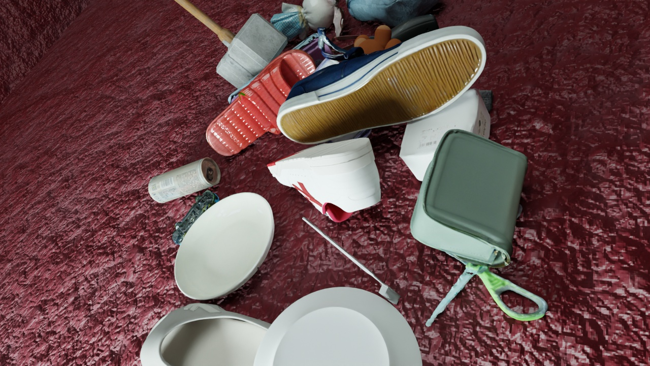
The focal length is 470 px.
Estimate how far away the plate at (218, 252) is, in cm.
71.0
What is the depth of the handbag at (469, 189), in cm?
49.9
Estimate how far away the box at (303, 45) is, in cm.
88.0
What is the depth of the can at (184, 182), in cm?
87.1
